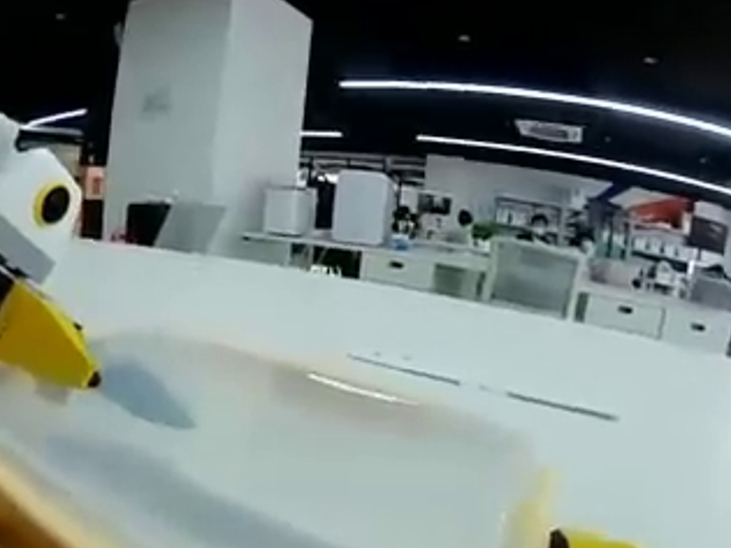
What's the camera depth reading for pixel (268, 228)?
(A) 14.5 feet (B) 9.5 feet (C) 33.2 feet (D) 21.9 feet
B
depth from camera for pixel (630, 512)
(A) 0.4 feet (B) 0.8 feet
B
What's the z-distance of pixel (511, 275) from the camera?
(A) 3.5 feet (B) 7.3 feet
B
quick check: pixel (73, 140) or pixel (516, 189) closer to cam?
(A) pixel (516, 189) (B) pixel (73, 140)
B
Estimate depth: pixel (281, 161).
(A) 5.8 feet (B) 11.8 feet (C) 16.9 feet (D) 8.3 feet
B
